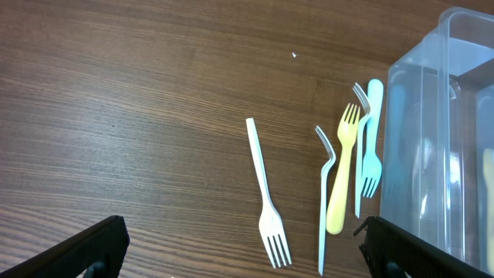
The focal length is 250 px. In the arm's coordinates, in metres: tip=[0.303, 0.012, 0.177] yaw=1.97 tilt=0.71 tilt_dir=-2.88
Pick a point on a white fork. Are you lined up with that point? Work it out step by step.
White fork: at (272, 230)
Where the gripper would land, going straight down: (225, 210)
Offset right in the image ≈ 0.053 m
Offset up in the image ≈ -0.021 m
Image right, in the arm's axes = (cos(yaw), sin(yaw)) = (cos(1.97), sin(1.97)) = (-0.389, 0.921)
Image up, in the arm's axes = (-sin(yaw), cos(yaw)) = (-0.921, -0.389)
Move = offset right · image right + offset up · image up = 0.053 · (-0.389, 0.921) + (-0.021) · (-0.921, -0.389) = (-0.001, 0.057) m
Goal = tip + move = (0.303, 0.012) + (-0.001, 0.057) = (0.302, 0.069) m
Distance to move = √((-0.001)² + 0.057²) = 0.057 m
Lined up (within 0.02 m)? 0.057 ≥ 0.02, so no
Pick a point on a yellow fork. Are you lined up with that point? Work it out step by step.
Yellow fork: at (349, 123)
Where the gripper would land, going straight down: (225, 210)
Offset right in the image ≈ 0.155 m
Offset up in the image ≈ 0.109 m
Image right, in the arm's axes = (cos(yaw), sin(yaw)) = (cos(1.97), sin(1.97)) = (-0.389, 0.921)
Image up, in the arm's axes = (-sin(yaw), cos(yaw)) = (-0.921, -0.389)
Move = offset right · image right + offset up · image up = 0.155 · (-0.389, 0.921) + 0.109 · (-0.921, -0.389) = (-0.161, 0.100) m
Goal = tip + move = (0.303, 0.012) + (-0.161, 0.100) = (0.142, 0.112) m
Distance to move = √((-0.161)² + 0.100²) = 0.190 m
Lined up (within 0.02 m)? 0.190 ≥ 0.02, so no
